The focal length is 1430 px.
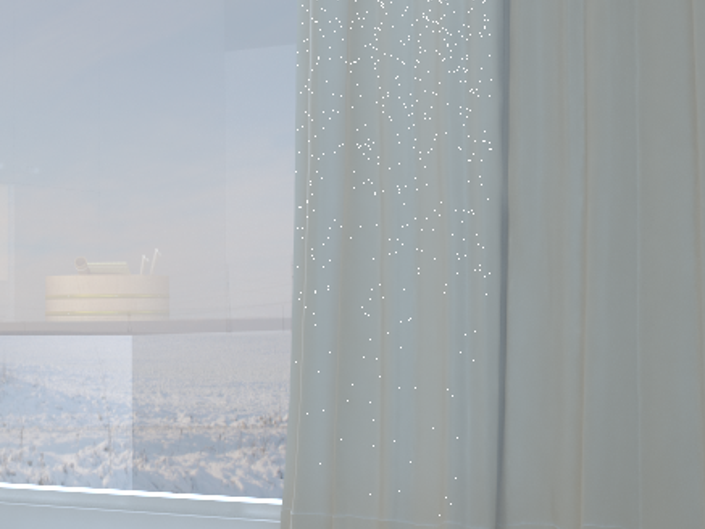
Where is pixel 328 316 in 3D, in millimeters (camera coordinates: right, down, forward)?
(-39, 84, 2295)

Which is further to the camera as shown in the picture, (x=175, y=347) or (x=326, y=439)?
(x=175, y=347)

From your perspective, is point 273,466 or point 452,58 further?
point 273,466

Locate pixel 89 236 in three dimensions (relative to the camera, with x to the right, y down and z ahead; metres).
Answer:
(-0.50, -0.05, 2.74)

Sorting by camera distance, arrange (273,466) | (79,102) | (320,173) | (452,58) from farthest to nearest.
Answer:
(79,102) → (273,466) → (320,173) → (452,58)

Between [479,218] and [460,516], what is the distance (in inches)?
17.4

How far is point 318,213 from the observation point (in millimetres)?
2299

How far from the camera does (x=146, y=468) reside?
266cm

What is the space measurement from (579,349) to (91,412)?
106cm

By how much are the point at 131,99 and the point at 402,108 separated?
70 centimetres

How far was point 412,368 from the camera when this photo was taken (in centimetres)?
219

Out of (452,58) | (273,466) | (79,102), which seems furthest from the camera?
(79,102)

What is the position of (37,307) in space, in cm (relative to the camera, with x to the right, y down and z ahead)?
(-61, 8, 279)

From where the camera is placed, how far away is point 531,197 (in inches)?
84.0

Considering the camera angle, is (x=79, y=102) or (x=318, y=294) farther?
(x=79, y=102)

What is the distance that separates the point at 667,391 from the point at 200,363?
928 millimetres

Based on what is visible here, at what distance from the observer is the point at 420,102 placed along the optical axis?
2.21m

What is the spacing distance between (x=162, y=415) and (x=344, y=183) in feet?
2.06

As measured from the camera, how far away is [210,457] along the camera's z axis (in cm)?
260

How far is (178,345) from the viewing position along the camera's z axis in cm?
264

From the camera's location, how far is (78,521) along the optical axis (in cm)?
269

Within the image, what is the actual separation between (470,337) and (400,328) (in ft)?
0.38

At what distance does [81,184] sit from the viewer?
9.02 feet
